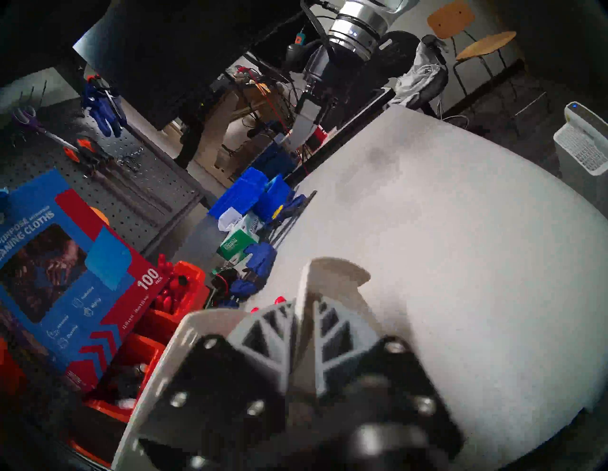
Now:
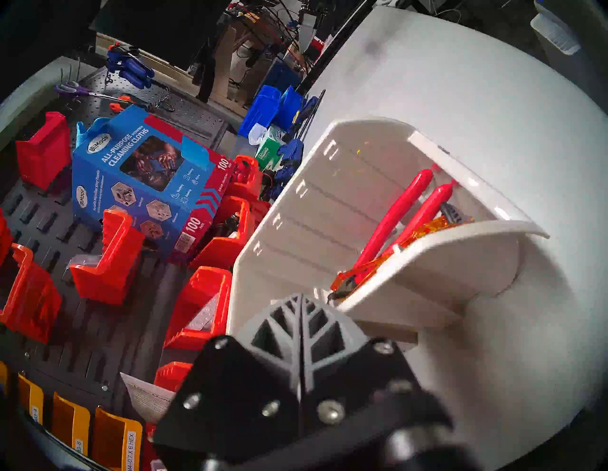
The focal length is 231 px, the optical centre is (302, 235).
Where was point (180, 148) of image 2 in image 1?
[89, 249]
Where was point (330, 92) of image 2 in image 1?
[321, 196]
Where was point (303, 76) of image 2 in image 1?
[298, 164]
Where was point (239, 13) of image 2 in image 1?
[251, 81]
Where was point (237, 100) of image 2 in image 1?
[225, 170]
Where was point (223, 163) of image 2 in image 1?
[148, 278]
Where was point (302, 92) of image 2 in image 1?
[292, 184]
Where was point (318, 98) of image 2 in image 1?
[307, 198]
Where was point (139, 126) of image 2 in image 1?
[44, 207]
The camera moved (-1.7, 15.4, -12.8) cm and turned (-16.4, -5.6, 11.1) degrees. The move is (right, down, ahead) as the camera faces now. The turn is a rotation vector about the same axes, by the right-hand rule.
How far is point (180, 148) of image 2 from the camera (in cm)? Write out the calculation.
In image 1: (89, 249)
Lens distortion: too large to triangulate
Depth by eye ≈ 40.8 cm
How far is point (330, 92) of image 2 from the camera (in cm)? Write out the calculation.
In image 1: (321, 196)
Lens distortion: too large to triangulate
Depth by eye ≈ 62.5 cm
